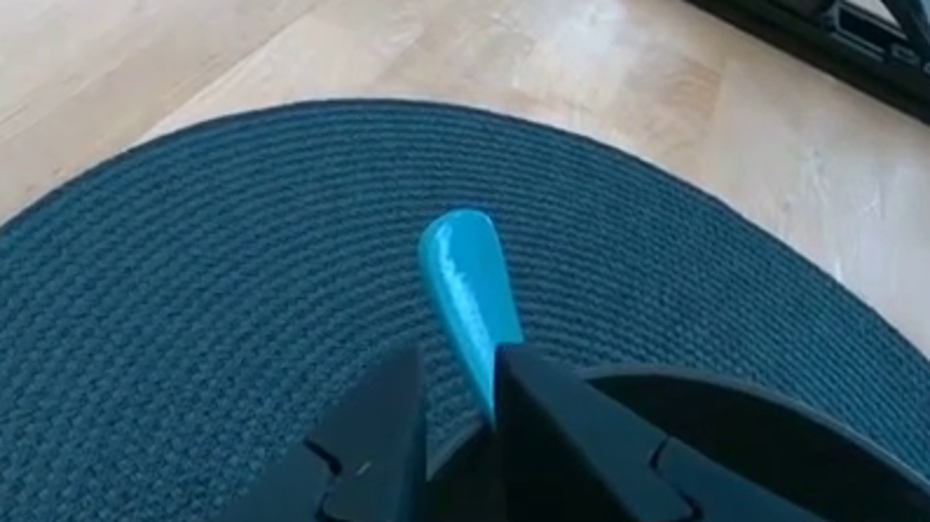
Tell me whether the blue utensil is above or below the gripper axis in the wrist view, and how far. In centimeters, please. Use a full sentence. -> The up/down offset of the blue utensil from the tool axis, in the gripper frame, is 0.7 cm up.
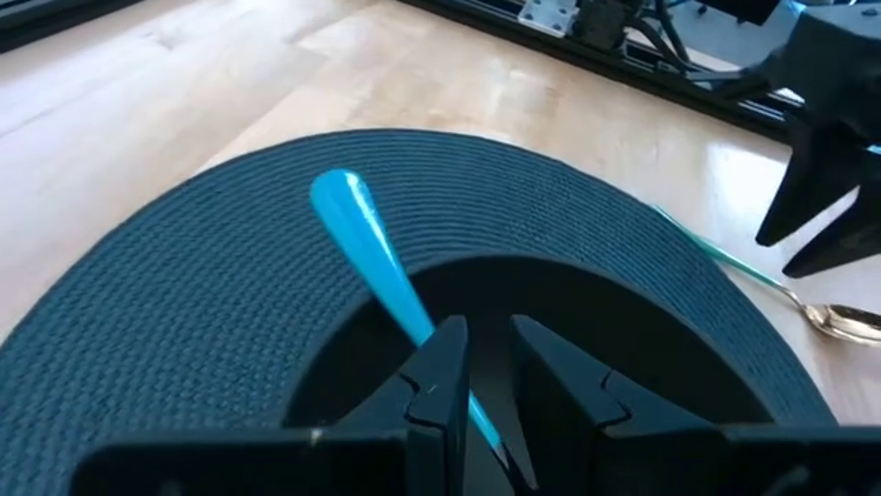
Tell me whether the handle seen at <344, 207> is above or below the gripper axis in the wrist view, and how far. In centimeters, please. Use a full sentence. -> The up/down offset of the handle seen at <344, 207> from the tool axis, in the gripper frame, is 2.4 cm up.
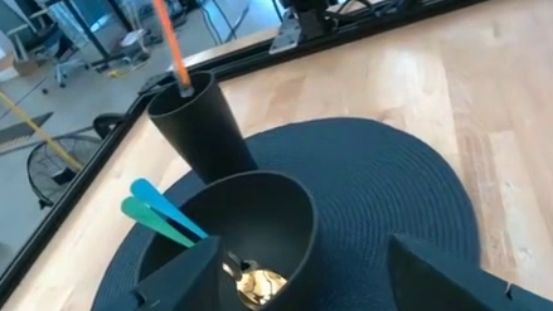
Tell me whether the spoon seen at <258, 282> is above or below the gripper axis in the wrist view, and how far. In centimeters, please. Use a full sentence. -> The up/down offset of the spoon seen at <258, 282> from the tool axis, in the gripper frame, is 12.9 cm down.
